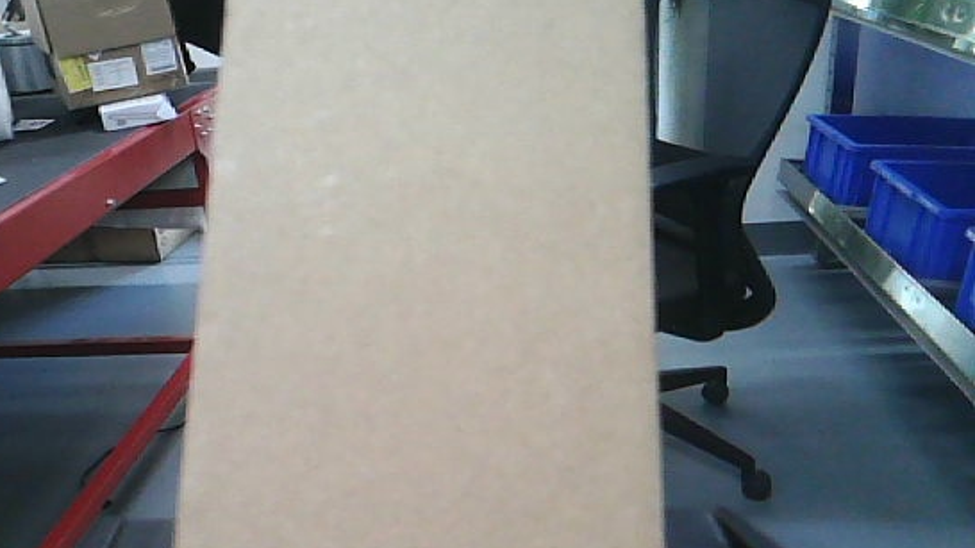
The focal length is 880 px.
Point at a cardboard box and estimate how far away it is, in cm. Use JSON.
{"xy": [422, 381], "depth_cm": 8.4}
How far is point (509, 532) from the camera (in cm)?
8.1
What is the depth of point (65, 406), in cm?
235.8
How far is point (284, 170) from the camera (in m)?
0.089
